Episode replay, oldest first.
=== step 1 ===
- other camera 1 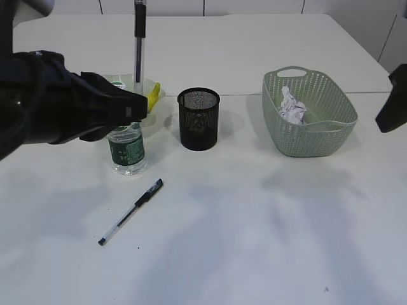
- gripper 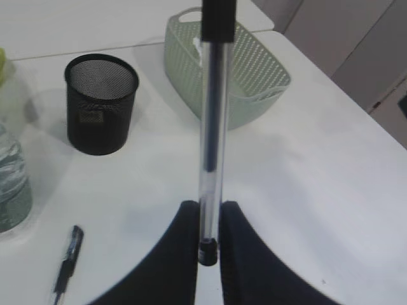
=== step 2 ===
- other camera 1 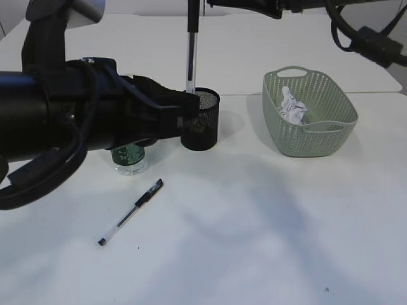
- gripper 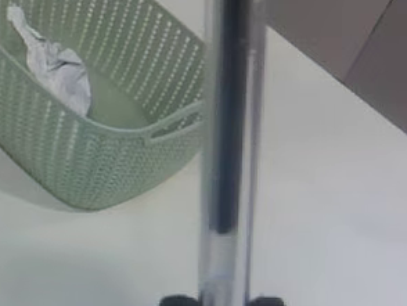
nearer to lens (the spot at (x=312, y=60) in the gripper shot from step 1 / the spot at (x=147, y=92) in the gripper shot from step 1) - the spot at (x=147, y=92) in the gripper shot from step 1
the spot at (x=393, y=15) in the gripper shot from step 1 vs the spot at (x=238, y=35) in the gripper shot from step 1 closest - the spot at (x=238, y=35) in the gripper shot from step 1
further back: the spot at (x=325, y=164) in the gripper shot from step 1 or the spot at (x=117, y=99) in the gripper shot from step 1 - the spot at (x=325, y=164) in the gripper shot from step 1
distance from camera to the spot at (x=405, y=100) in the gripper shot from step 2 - 199.7cm
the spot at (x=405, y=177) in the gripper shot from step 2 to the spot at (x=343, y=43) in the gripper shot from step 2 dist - 151.2cm
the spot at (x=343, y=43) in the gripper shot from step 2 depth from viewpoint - 209.3cm
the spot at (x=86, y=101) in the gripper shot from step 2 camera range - 51.3cm
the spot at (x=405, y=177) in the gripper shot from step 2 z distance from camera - 64.4cm
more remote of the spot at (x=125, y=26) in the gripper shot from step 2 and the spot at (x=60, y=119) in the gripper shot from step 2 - the spot at (x=125, y=26) in the gripper shot from step 2
